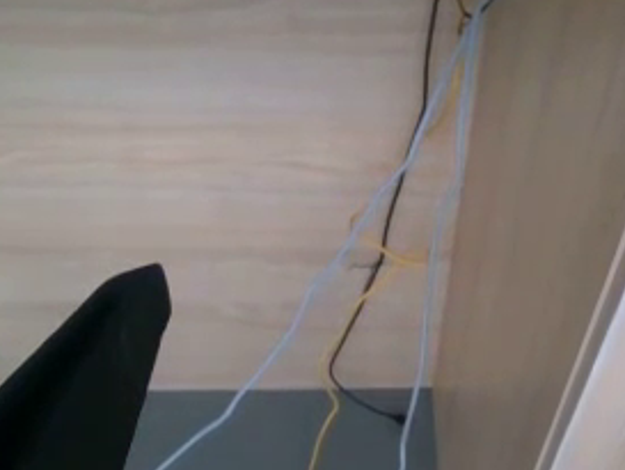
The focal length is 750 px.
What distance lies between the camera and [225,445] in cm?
119.3

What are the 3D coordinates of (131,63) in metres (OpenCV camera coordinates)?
(-0.190, -0.181, 0.898)

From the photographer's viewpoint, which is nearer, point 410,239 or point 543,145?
point 543,145

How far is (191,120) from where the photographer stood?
0.94 m

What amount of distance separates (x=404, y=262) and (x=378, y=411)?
0.964 feet

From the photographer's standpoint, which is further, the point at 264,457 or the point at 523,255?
the point at 264,457

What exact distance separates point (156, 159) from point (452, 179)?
1.171 feet

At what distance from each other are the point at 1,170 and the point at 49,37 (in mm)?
203

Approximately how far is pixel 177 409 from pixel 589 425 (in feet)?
2.83

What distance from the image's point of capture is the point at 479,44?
804 millimetres

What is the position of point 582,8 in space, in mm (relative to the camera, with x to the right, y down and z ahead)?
(175, -145, 502)

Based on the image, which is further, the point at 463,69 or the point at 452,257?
the point at 452,257

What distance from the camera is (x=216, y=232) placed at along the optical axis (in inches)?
41.31

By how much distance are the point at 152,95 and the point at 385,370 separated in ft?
1.81

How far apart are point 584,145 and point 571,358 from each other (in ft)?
0.45

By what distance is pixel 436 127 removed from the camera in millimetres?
902

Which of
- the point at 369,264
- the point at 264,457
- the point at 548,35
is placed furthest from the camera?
the point at 264,457

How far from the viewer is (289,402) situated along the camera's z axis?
1.24m

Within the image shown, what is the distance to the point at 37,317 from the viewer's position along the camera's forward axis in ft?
3.87

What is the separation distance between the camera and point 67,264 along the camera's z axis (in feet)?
3.63

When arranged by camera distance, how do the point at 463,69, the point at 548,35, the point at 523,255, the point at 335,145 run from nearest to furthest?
1. the point at 548,35
2. the point at 523,255
3. the point at 463,69
4. the point at 335,145

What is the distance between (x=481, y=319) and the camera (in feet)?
2.66

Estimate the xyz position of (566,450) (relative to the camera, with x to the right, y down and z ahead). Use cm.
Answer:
(18.1, 15.4, 52.4)
